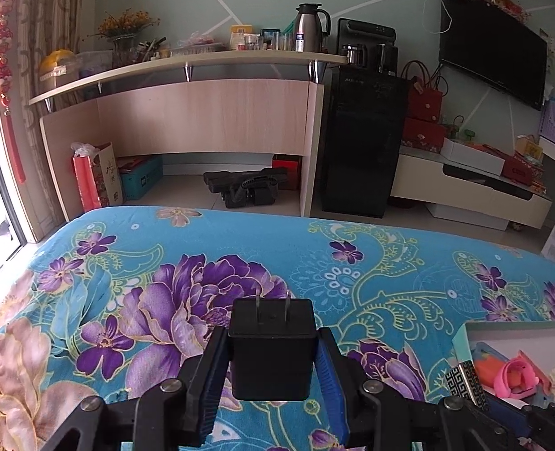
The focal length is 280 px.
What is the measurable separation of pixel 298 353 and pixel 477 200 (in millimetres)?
1630

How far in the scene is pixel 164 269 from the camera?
1.048 feet

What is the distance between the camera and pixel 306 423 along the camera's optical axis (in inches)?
6.86

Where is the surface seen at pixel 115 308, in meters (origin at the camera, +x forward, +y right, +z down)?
(0.254, -0.178, 0.087)

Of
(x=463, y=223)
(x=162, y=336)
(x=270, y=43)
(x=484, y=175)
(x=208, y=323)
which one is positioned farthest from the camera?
(x=463, y=223)

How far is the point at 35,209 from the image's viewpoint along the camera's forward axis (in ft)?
3.33

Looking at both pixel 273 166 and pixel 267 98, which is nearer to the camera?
pixel 267 98

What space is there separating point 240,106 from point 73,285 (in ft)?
3.99

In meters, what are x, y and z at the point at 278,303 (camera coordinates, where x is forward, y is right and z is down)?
(0.115, 0.001, 0.034)

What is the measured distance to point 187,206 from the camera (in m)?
1.34

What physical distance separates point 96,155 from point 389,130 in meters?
1.35

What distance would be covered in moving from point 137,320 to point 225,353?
0.668ft

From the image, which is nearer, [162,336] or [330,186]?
[162,336]

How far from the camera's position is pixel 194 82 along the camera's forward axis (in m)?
1.22

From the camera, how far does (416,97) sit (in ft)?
4.04

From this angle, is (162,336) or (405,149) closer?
(162,336)

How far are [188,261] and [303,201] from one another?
0.82 meters

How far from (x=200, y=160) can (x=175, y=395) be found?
5.551 feet

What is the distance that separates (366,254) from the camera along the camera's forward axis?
358 mm

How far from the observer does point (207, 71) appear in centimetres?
134.9

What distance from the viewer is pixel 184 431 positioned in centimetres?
5.4

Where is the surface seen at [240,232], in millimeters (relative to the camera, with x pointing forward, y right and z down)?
(391, -53, 10)

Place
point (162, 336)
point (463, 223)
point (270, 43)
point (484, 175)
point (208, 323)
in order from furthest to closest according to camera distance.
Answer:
point (463, 223) → point (484, 175) → point (270, 43) → point (208, 323) → point (162, 336)
